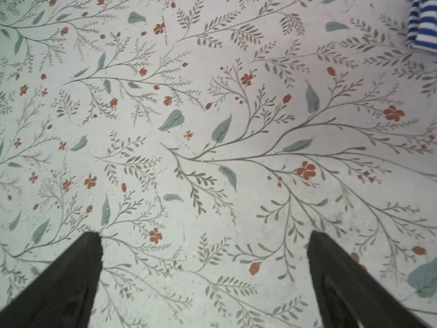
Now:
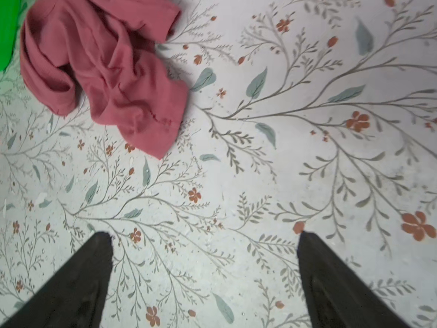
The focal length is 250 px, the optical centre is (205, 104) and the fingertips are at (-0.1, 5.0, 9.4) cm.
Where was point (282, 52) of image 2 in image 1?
[245, 103]
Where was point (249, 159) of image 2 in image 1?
[211, 200]
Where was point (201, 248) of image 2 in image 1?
[158, 292]
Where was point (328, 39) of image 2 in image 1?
[284, 96]
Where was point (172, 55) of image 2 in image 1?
[142, 93]
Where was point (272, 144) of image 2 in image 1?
[233, 187]
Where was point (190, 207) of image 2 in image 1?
[150, 248]
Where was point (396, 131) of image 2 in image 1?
[336, 181]
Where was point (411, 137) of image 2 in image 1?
[347, 186]
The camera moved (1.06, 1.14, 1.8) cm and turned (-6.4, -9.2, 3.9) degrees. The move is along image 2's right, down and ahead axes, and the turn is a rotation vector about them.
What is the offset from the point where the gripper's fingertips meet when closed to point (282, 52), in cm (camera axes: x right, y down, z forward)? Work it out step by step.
Match in image 1: (245, 103)
Lens distortion: small, but non-square pixels can throw off triangulation
Depth ≈ 24.2 cm
Right of the camera ≈ 7.4 cm
Down from the camera ≈ -4.7 cm
From the fingertips = (right, down, depth) - fingertips = (7.4, -4.7, 24.2) - (-0.1, 5.0, 9.4) = (7.5, -9.7, 14.8) cm
Would closing now pinch that exact spot? no
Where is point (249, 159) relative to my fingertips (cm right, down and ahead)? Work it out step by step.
Match in image 1: (211, 200)
Lens distortion: small, but non-square pixels can throw off triangulation
Depth ≈ 23.9 cm
Right of the camera ≈ 4.1 cm
Down from the camera ≈ 4.9 cm
From the fingertips = (right, down, depth) - fingertips = (4.1, 4.9, 23.9) - (-0.1, 5.0, 9.4) = (4.2, -0.1, 14.5) cm
Would closing now pinch that exact spot? no
